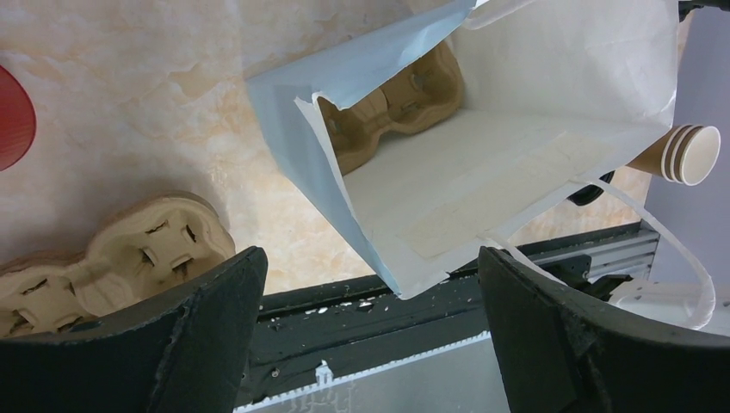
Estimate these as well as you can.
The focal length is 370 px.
Could you estimate how far the bag at x=569, y=60 is from the fingertips of the gripper?
a: 23.1 cm
b: 4.9 cm
c: 10.6 cm
-> a
Does reaching the brown cup carrier at x=163, y=241 mean moving the hand left or right?
a: left
b: right
-> a
how far forward along the gripper's pointing direction is the brown cup carrier at x=163, y=241 relative to the finger tips
a: 12.1 cm
b: 23.7 cm
-> a
